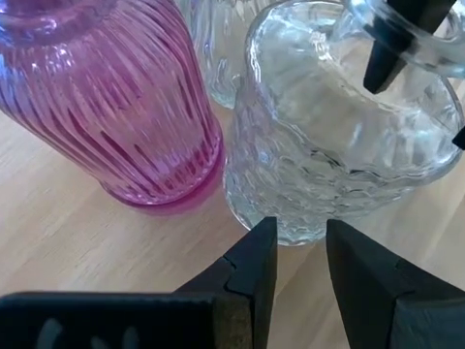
wrist view, how much up or down to line the jaws with the ribbed pink vase?
Answer:
Up: 6 centimeters.
How far does the ribbed pink vase sit to either side of the jaws?
Answer:
Left: 6 centimeters.
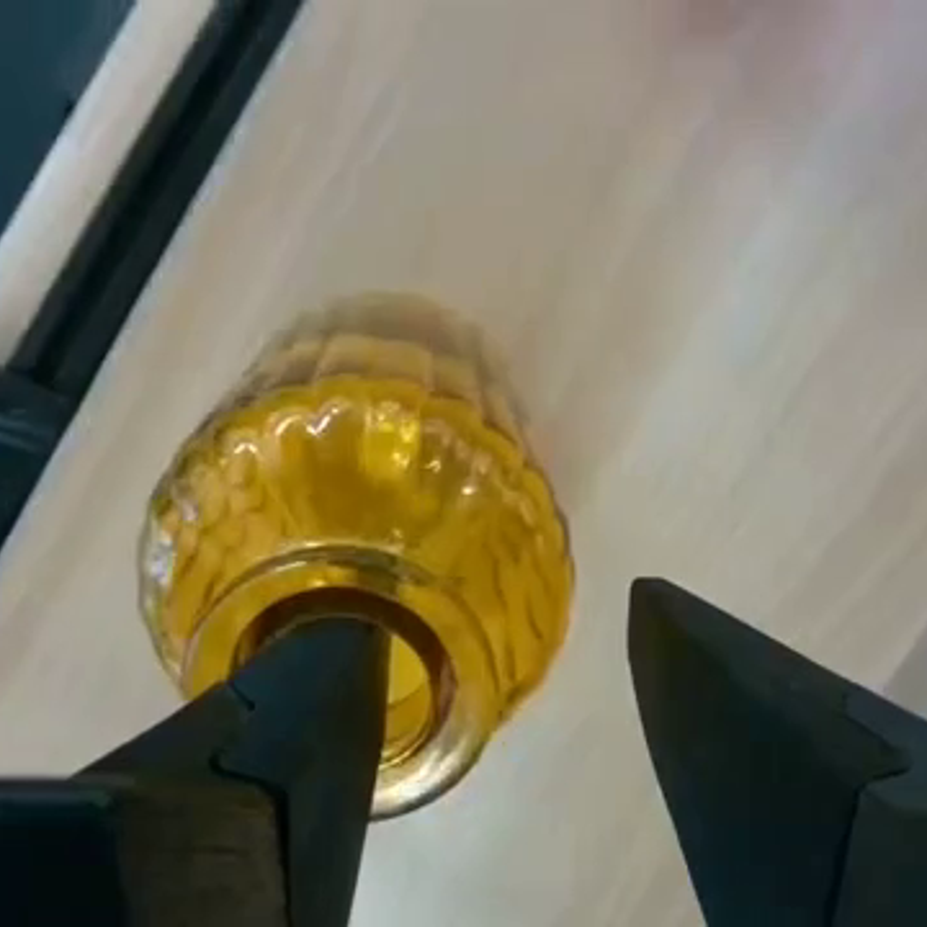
How far does the yellow vase sit to either side of the jaws?
Answer:
Left: 2 centimeters.
